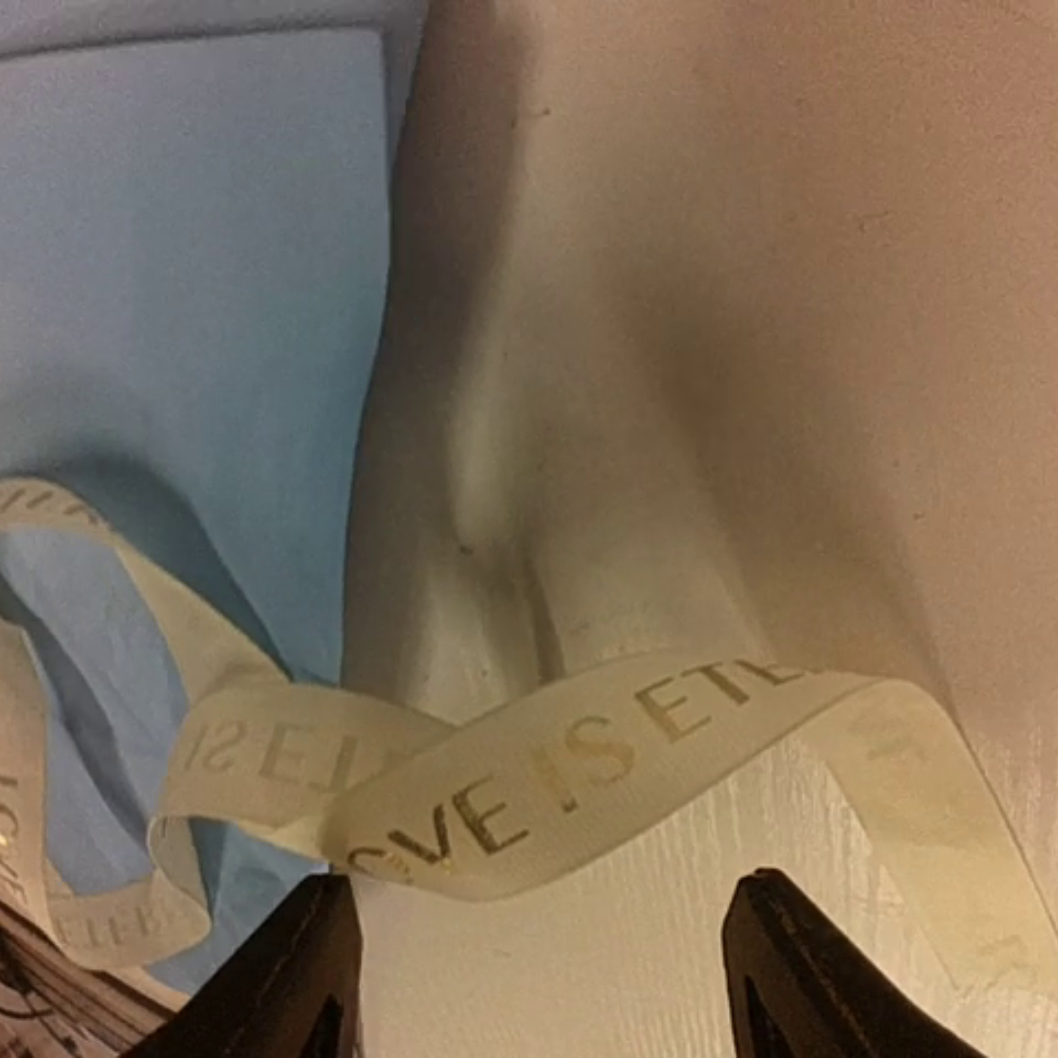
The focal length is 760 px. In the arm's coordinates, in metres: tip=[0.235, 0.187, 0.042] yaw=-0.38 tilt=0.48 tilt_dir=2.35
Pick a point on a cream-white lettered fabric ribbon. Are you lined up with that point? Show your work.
Cream-white lettered fabric ribbon: pixel (479, 810)
Where the gripper would land: (661, 747)
Error right in the picture ≈ -0.008 m
Error up in the picture ≈ 0.018 m, ignoring height (the point only appears below the landing spot because of the viewpoint)
Picture right, in the arm's axes = (cos(yaw), sin(yaw)) = (cos(-0.38), sin(-0.38)) = (0.929, -0.371)
Picture up, in the arm's axes = (-sin(yaw), cos(yaw)) = (0.371, 0.929)
Move = error right * picture right + error up * picture up = -0.008 * (0.929, -0.371) + 0.018 * (0.371, 0.929) = (-0.001, 0.020) m
Target = tip + move = (0.235, 0.187) + (-0.001, 0.020) = (0.234, 0.207) m
Length of the move = sqrt((-0.001)^2 + 0.020^2) = 0.02002 m
Lined up (within 0.02 m)? 0.02002 >= 0.02, so no
